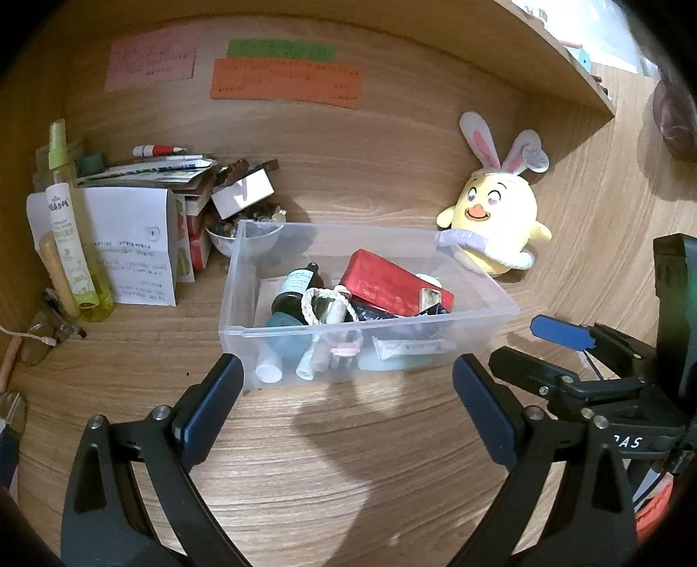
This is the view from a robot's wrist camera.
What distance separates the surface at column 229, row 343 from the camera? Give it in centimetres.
about 15.0 centimetres
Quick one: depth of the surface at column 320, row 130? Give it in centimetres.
about 33.3 centimetres
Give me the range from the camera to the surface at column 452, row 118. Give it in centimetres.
about 36.5 centimetres
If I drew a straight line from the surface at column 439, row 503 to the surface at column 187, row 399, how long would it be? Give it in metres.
about 0.178 metres
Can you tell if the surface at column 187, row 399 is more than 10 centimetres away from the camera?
no
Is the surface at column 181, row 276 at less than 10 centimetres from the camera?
no
